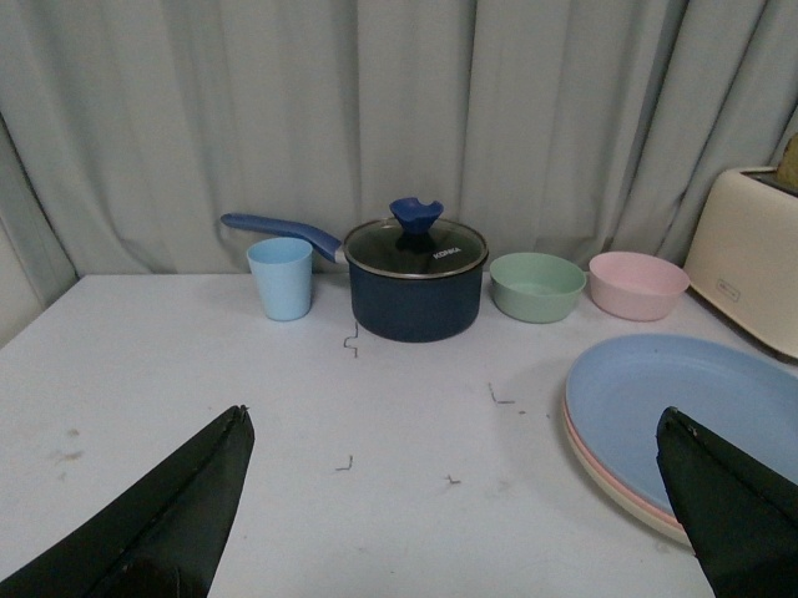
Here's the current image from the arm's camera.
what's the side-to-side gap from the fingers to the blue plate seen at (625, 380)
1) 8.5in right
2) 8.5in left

1

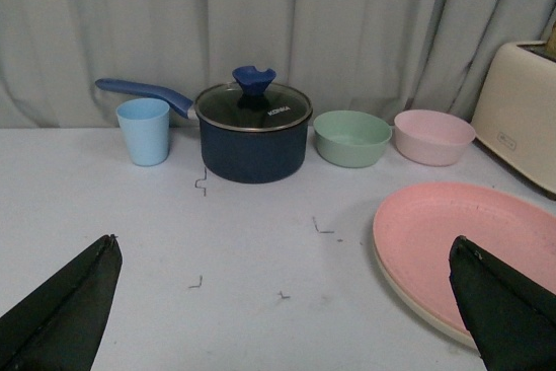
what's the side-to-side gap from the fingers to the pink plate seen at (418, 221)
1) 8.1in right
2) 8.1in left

1

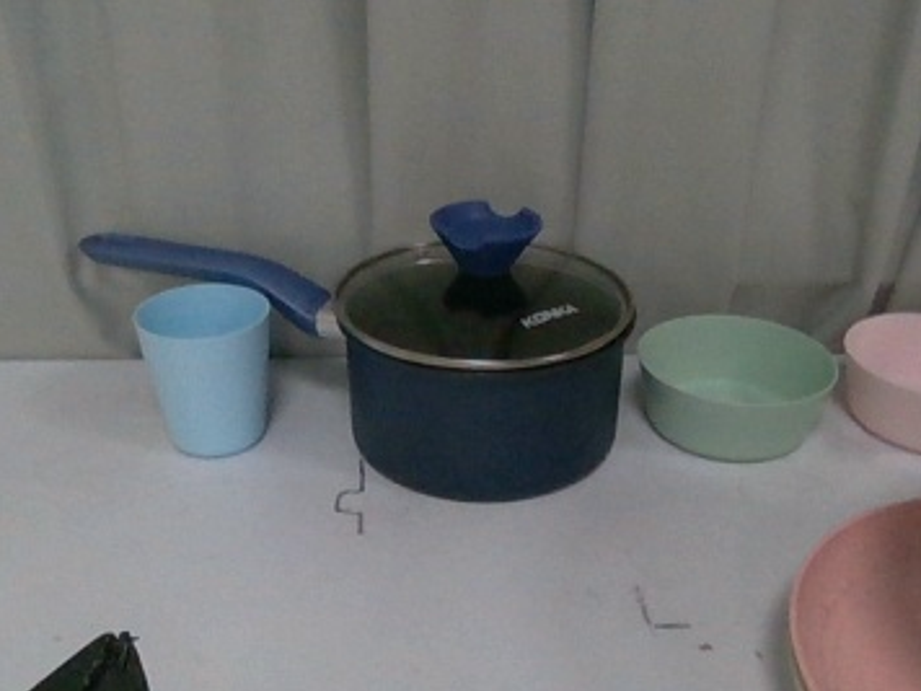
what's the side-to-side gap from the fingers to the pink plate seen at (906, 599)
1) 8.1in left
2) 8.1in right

2

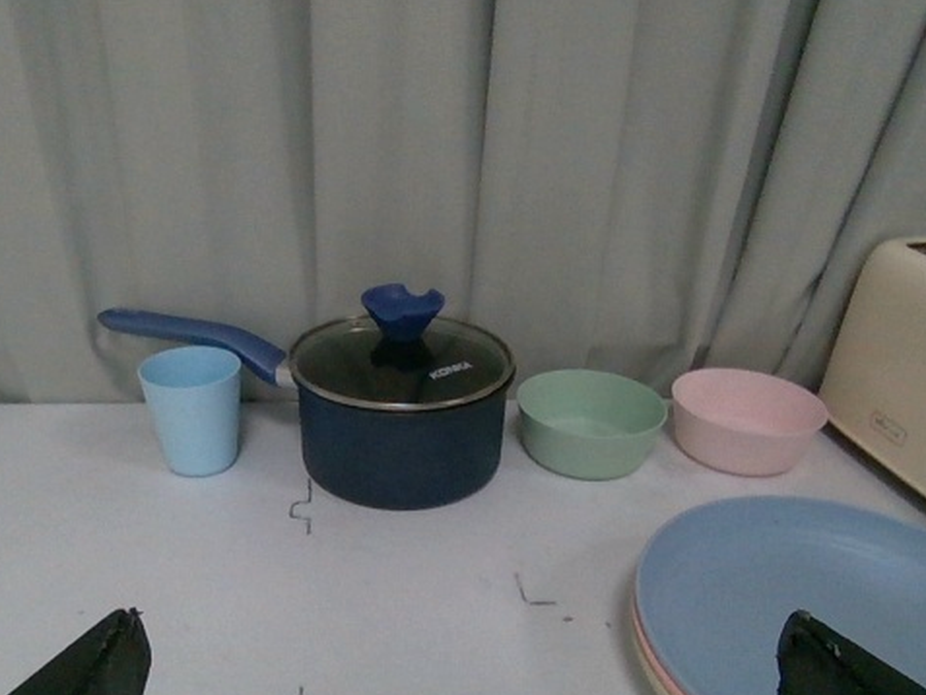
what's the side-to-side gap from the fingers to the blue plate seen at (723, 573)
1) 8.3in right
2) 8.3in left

1

